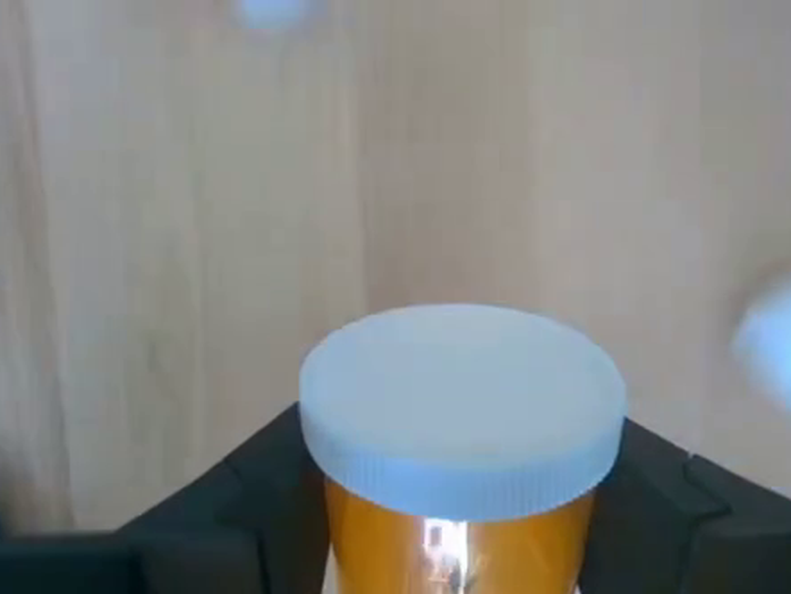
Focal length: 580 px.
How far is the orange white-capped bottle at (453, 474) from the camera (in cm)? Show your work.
Actual span ≈ 3.5 cm
Opposite edges: (323, 474), (607, 474)
Apparent span = 607 - 323 = 284 px
Depth = focal length * actual span / apparent span = 580 * 3.5 / 284 = 7.1 cm
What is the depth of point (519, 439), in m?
0.067
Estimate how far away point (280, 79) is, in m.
0.163
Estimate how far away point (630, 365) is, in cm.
15.9
